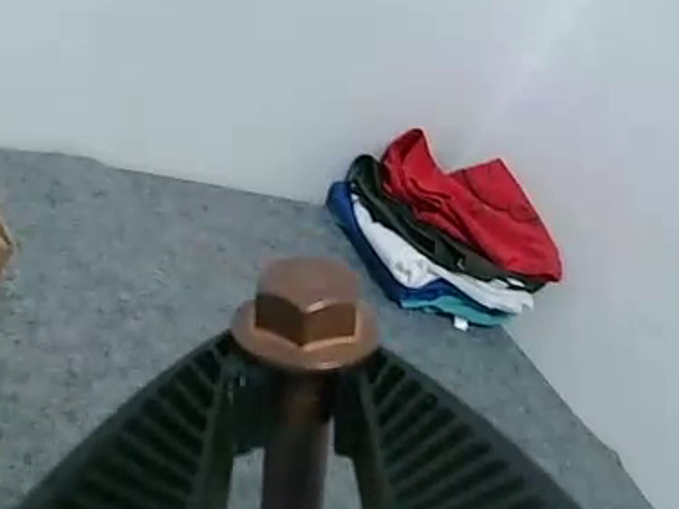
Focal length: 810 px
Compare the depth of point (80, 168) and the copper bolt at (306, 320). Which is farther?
point (80, 168)
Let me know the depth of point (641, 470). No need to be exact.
695 mm
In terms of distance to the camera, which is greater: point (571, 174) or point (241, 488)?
point (571, 174)
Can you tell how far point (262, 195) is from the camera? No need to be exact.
707 mm
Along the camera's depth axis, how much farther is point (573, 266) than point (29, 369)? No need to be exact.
345 mm
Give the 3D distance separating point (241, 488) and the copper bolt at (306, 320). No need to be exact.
325 mm
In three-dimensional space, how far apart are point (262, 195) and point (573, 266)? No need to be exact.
291 mm
